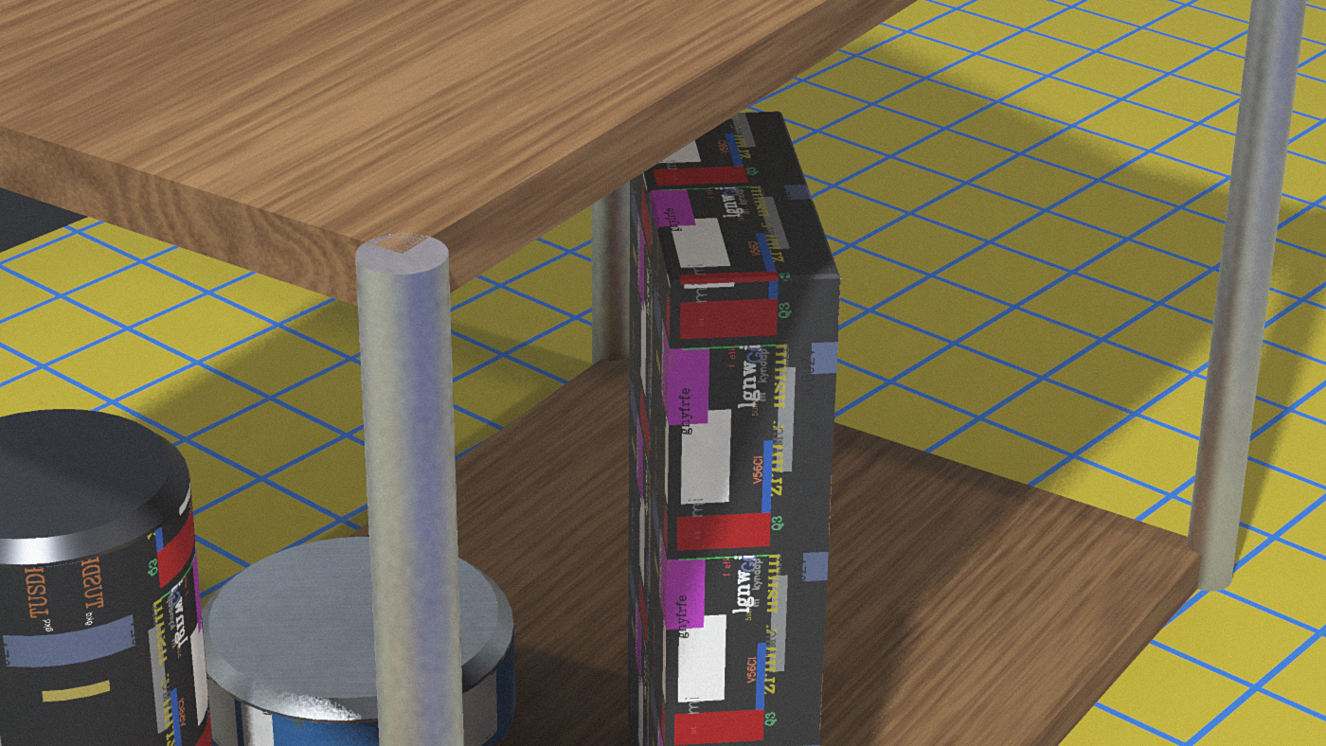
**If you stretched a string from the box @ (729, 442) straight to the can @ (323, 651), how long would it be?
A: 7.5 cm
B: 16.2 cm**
B: 16.2 cm

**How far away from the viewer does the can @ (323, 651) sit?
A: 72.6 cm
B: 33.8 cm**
A: 72.6 cm

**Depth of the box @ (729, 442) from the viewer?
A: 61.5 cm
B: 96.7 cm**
A: 61.5 cm

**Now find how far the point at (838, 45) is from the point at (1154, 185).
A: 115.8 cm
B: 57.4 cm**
B: 57.4 cm

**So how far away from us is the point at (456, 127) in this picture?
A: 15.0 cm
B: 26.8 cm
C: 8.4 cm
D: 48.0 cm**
D: 48.0 cm

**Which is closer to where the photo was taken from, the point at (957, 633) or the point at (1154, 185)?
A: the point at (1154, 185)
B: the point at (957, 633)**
B: the point at (957, 633)

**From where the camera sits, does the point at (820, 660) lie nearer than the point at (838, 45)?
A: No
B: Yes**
A: No

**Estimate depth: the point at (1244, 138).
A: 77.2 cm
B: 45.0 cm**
A: 77.2 cm

